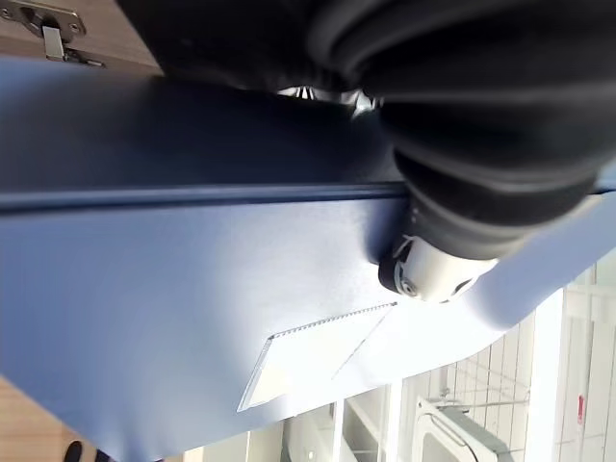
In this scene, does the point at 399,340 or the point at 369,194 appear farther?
the point at 399,340

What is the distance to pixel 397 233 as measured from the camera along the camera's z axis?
86 mm

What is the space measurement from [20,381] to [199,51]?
9.9cm

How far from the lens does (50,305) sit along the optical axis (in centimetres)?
6.5

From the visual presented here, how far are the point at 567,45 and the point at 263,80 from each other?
0.178 feet

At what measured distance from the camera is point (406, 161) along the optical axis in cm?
6.5

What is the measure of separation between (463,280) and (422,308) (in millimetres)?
70

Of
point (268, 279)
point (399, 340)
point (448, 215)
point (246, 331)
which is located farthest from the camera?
point (399, 340)

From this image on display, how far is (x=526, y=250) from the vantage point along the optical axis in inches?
4.72

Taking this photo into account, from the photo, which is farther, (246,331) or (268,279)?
(246,331)

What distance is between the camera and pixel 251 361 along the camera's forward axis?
0.126 metres

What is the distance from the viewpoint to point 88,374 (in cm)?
8.9

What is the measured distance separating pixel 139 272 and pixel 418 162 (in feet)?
0.218

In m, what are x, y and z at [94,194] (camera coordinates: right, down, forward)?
(-0.040, -0.008, 0.053)

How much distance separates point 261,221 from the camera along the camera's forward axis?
0.067 meters

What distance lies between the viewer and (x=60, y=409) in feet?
0.316

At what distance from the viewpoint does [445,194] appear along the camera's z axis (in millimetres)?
60

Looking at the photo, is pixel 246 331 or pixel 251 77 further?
pixel 246 331

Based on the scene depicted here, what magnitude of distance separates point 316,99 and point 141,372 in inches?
4.17

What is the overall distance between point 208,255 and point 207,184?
0.058 feet

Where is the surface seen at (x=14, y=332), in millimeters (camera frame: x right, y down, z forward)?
(-70, 22, 67)

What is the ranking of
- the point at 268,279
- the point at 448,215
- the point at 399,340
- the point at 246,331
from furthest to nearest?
the point at 399,340, the point at 246,331, the point at 268,279, the point at 448,215

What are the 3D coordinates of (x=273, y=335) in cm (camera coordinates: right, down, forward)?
(-1.7, 3.7, 11.3)
